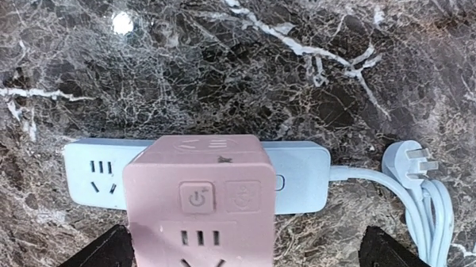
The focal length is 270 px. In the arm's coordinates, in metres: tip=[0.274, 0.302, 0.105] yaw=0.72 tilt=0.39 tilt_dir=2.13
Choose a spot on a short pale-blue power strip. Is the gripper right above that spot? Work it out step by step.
Short pale-blue power strip: at (297, 175)
Where the gripper would land: (246, 239)
Offset right in the image ≈ 0.034 m
Offset up in the image ≈ 0.006 m
Image right, in the arm's axes = (cos(yaw), sin(yaw)) = (cos(0.72), sin(0.72)) = (0.752, 0.659)
Image up, in the arm's axes = (-sin(yaw), cos(yaw)) = (-0.659, 0.752)
Move = offset right × image right + offset up × image up = 0.034 × (0.752, 0.659) + 0.006 × (-0.659, 0.752) = (0.022, 0.027) m
New position = tip + move = (0.274, 0.302) + (0.022, 0.027) = (0.296, 0.329) m
Distance to move = √(0.022² + 0.027²) = 0.035 m
Lined up (within 0.02 m)? 0.035 ≥ 0.02, so no
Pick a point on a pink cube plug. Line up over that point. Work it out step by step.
Pink cube plug: at (203, 211)
Where the gripper would land: (246, 239)
Offset right in the image ≈ -0.016 m
Offset up in the image ≈ 0.012 m
Image right, in the arm's axes = (cos(yaw), sin(yaw)) = (cos(0.72), sin(0.72)) = (0.752, 0.659)
Image up, in the arm's axes = (-sin(yaw), cos(yaw)) = (-0.659, 0.752)
Move = offset right × image right + offset up × image up = -0.016 × (0.752, 0.659) + 0.012 × (-0.659, 0.752) = (-0.020, -0.002) m
New position = tip + move = (0.274, 0.302) + (-0.020, -0.002) = (0.254, 0.300) m
Distance to move = √((-0.020)² + (-0.002)²) = 0.02010 m
Lined up before moving (within 0.02 m)? 0.02010 ≥ 0.02, so no
